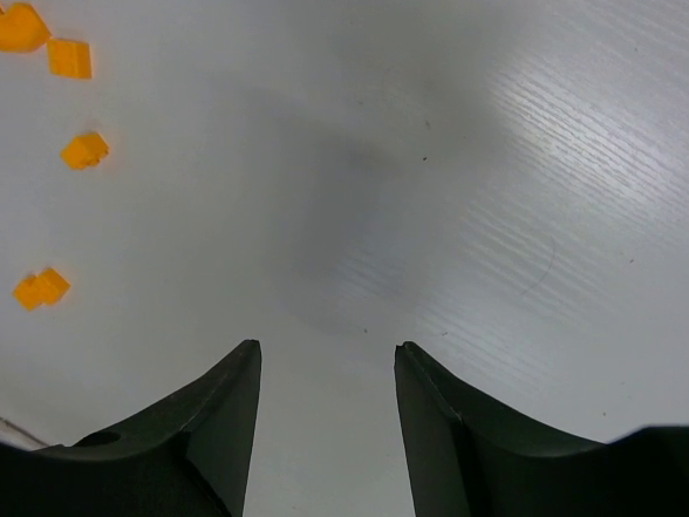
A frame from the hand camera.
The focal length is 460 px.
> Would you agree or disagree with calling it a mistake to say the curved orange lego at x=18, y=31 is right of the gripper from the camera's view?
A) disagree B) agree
B
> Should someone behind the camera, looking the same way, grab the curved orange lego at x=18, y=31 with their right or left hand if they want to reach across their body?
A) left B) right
B
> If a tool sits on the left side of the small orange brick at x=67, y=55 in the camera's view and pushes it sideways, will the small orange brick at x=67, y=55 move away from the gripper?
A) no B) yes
A
